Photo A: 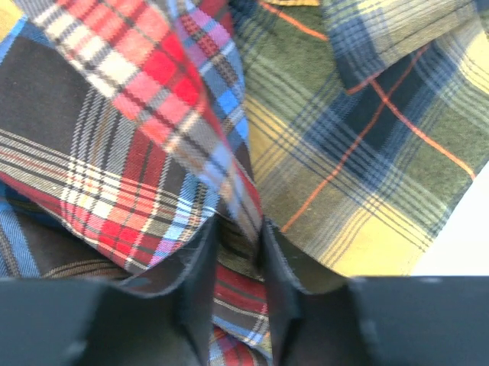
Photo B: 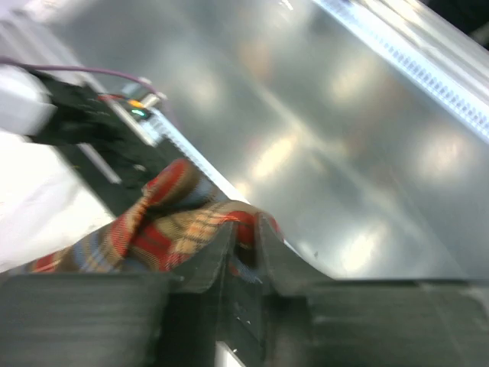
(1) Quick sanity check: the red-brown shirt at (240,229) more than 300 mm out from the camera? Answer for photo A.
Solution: no
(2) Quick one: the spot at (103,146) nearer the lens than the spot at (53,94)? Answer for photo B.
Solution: no
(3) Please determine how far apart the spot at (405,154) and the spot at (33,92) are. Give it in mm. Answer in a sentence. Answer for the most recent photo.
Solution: The distance is about 496 mm.
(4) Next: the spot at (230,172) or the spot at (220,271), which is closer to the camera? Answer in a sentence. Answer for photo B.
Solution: The closer one is the spot at (220,271).
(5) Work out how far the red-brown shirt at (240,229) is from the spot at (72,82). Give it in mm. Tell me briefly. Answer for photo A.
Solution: Estimated: 96 mm.
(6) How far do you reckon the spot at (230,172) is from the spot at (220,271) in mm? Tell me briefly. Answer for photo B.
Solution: About 380 mm apart.
